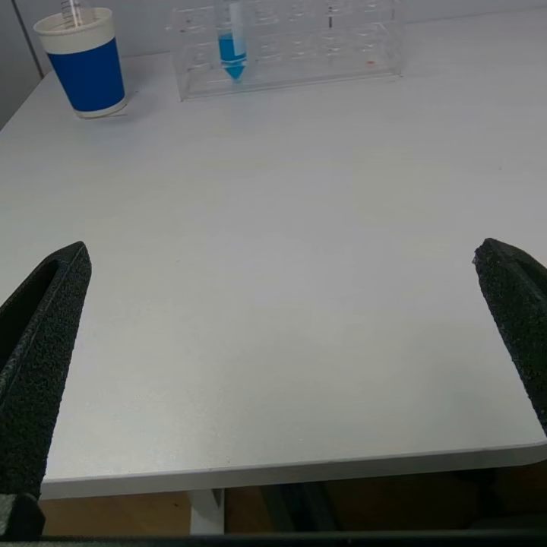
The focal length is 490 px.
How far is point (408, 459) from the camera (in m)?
0.214
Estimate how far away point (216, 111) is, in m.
0.498
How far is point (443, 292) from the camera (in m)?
0.280
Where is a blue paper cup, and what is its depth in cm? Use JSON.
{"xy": [77, 44], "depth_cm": 46.0}
